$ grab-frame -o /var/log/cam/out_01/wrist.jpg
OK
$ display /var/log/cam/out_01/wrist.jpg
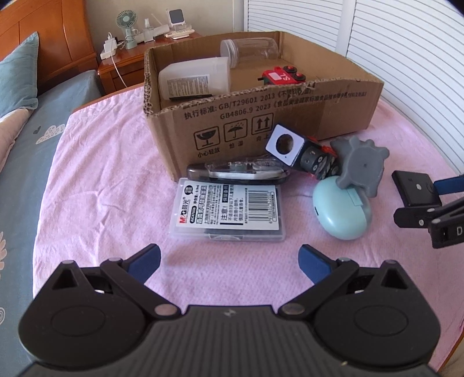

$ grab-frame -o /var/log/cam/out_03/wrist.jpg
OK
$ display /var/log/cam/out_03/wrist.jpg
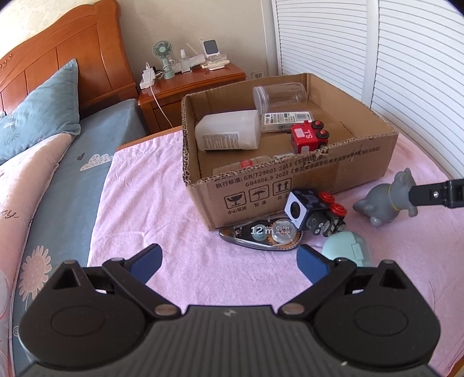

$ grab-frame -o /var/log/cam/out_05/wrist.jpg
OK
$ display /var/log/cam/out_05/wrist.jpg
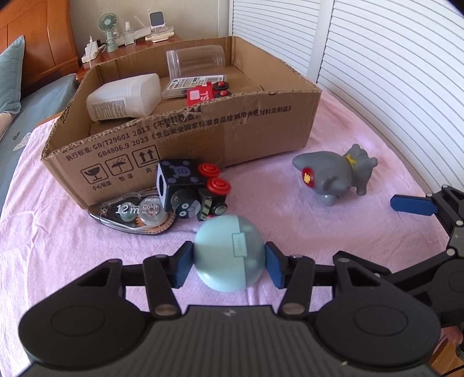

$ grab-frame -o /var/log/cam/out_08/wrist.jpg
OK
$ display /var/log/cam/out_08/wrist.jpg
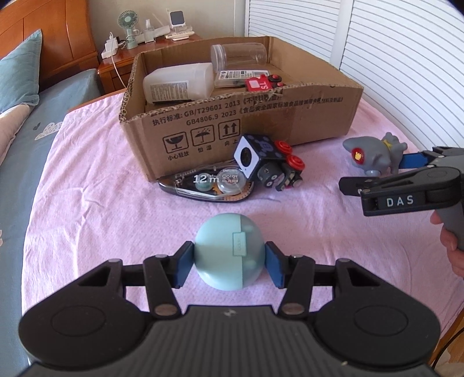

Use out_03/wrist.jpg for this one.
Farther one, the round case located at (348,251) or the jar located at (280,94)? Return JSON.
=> {"result": "jar"}
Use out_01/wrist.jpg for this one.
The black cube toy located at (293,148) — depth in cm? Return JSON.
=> {"result_cm": 16.2}
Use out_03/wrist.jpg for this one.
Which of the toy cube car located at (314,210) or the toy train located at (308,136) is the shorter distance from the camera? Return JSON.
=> {"result": "toy cube car"}
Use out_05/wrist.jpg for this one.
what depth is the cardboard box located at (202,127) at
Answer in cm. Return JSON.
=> {"result_cm": 16.1}
